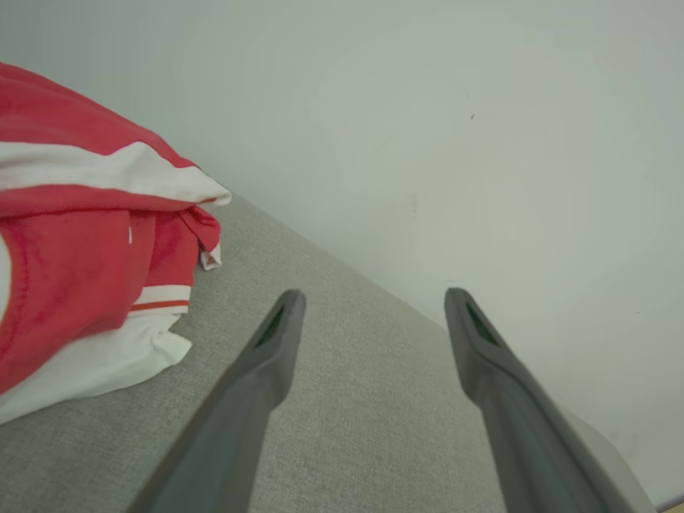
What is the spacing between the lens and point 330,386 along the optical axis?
25.6 centimetres

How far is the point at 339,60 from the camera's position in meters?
0.488

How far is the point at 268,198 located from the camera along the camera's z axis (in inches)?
23.67

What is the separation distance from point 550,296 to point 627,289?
0.496 feet

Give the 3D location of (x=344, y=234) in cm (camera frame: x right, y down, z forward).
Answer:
(0.5, -4.0, 62.7)

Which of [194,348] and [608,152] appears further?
[608,152]

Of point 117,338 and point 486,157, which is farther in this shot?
point 486,157

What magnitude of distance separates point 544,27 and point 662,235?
0.434 m

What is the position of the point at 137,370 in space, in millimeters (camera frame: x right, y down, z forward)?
(-102, 57, 181)

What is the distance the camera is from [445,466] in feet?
0.874

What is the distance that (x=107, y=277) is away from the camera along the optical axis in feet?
0.524

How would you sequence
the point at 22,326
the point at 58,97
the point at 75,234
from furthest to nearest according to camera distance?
the point at 58,97, the point at 75,234, the point at 22,326

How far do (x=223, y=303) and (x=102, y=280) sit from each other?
10.1 cm

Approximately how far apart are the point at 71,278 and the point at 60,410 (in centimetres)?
6.2

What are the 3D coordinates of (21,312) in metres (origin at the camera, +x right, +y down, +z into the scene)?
(-0.118, 0.021, 0.133)

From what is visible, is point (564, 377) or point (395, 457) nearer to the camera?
point (395, 457)

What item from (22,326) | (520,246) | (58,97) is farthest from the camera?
(520,246)

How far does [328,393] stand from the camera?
250 mm

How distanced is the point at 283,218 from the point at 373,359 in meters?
0.369

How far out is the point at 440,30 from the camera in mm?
459

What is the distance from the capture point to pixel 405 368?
32.9 centimetres

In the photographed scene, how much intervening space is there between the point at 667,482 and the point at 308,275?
140.7 cm

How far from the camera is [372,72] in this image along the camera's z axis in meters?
0.492
